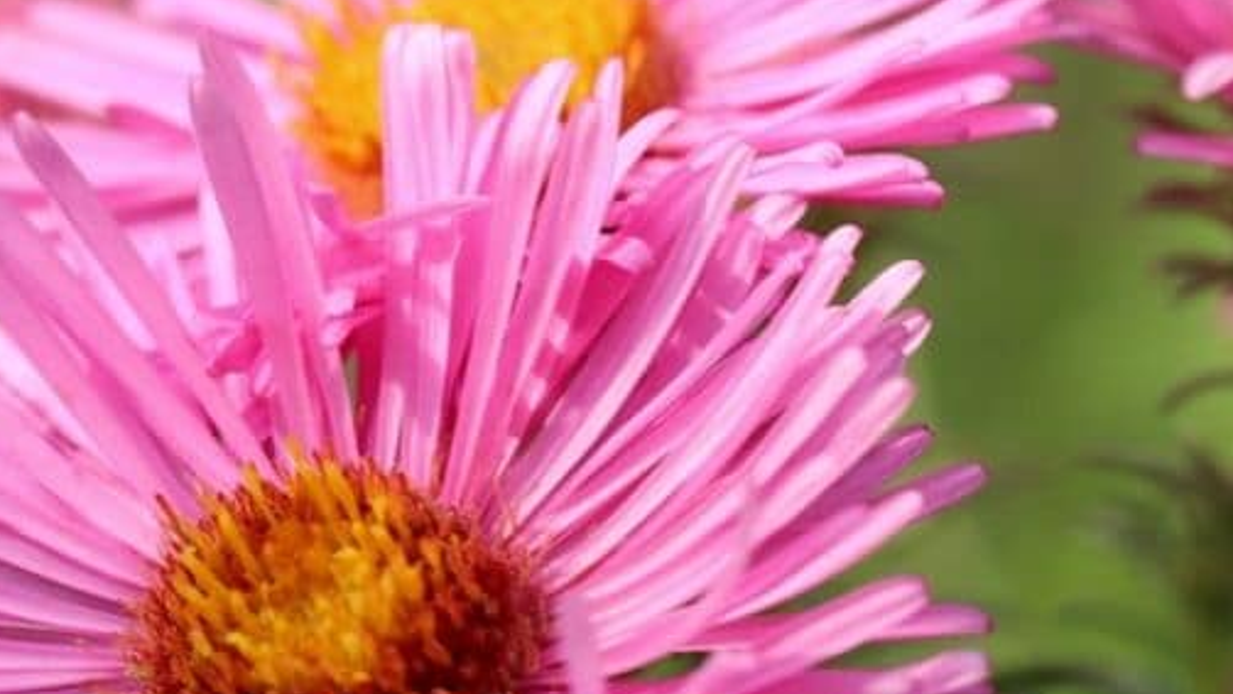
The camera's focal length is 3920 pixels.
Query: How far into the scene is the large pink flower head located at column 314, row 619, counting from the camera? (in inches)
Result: ~4.8 inches
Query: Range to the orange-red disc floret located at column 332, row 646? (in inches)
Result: ~4.7 inches
